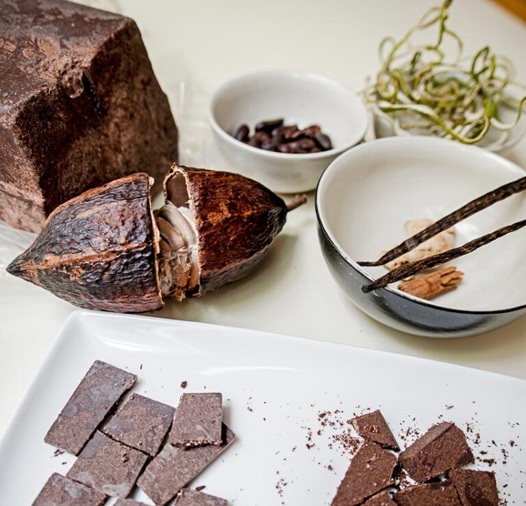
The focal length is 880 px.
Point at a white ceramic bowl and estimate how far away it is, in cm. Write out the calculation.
Pixel: (294, 109)
Edge pixels: (211, 124), (367, 120)
Size in the image = sqrt((367 - 211)^2 + (124 - 120)^2) = 156 px
Physical size: about 11.3 cm
Depth = focal length * physical size / size in the image = 880 * 11.3 / 156 = 63.7 cm
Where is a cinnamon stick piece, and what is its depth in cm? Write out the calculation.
Pixel: (433, 283)
Edge pixels: (402, 291), (463, 274)
Size in the image = sqrt((463 - 402)^2 + (291 - 274)^2) = 63 px
Physical size: about 3.8 cm
Depth = focal length * physical size / size in the image = 880 * 3.8 / 63 = 53.1 cm
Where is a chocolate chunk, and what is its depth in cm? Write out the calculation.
Pixel: (88, 406)
Edge pixels: (56, 446), (118, 369)
Size in the image = sqrt((118 - 56)^2 + (446 - 369)^2) = 99 px
Physical size: about 5.2 cm
Depth = focal length * physical size / size in the image = 880 * 5.2 / 99 = 46.2 cm
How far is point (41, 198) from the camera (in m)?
0.51
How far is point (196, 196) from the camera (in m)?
0.48
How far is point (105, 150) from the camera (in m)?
0.55
